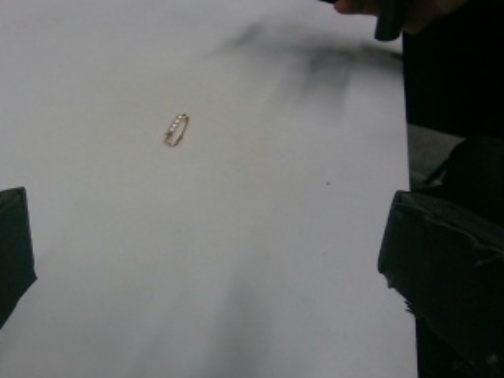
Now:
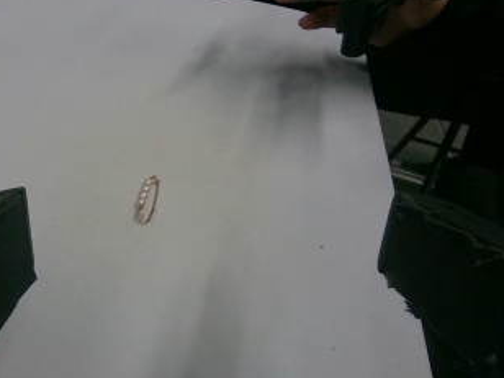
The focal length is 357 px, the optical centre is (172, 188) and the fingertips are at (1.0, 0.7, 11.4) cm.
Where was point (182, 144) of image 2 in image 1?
[212, 96]
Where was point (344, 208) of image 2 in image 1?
[356, 160]
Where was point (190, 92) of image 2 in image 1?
[224, 61]
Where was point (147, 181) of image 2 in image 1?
[178, 117]
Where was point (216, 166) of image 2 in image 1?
[241, 115]
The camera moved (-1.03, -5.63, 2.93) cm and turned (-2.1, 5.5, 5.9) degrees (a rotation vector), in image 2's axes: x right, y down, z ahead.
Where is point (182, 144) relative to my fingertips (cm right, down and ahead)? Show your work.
Same point in image 1: (212, 96)
Lens distortion: small
Corrected for the turn = (212, 96) rotated by (2.1, -5.5, -5.9) degrees = (167, 81)
Parallax in y = 81 − 144 = -63 px
Pixels from centre = 81 − 188 = -107 px
Depth = (focal length × move down − pixels from centre × move ahead) ÷ parallax = (357 × (-5.63) − (-107) × 2.93) ÷ (-63) = (-2009.91 − (-313.51)) ÷ (-63) = -1696.4 ÷ (-63) = 26.9 cm
Right of the camera = (x − centre x) × depth ÷ focal length = (182 − 172) × 26.9 ÷ 357 = 0.8 cm
Down from the camera = (y − centre y) × depth ÷ focal length = (144 − 188) × 26.9 ÷ 357 = -3.3 cm
Offset = (right, down, depth) − fingertips = (0.8, -3.3, 26.9) − (1.0, 0.7, 11.4) = (-0.2, -4.0, 15.5) cm
Is that point where the fingertips would close? no
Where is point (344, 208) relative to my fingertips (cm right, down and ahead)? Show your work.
Same point in image 1: (356, 160)
Lens distortion: small
Corrected for the turn = (356, 160) rotated by (2.1, -5.5, -5.9) degrees = (311, 132)
Parallax in y = 132 − 208 = -76 px
Pixels from centre = 132 − 188 = -56 px
Depth = (focal length × move down − pixels from centre × move ahead) ÷ parallax = (357 × (-5.63) − (-56) × 2.93) ÷ (-76) = (-2009.91 − (-164.08)) ÷ (-76) = -1845.83 ÷ (-76) = 24.3 cm
Right of the camera = (x − centre x) × depth ÷ focal length = (344 − 172) × 24.3 ÷ 357 = 11.7 cm
Down from the camera = (y − centre y) × depth ÷ focal length = (208 − 188) × 24.3 ÷ 357 = 1.4 cm
Offset = (right, down, depth) − fingertips = (11.7, 1.4, 24.3) − (1.0, 0.7, 11.4) = (10.7, 0.7, 12.9) cm
Is that point where the fingertips would close? no
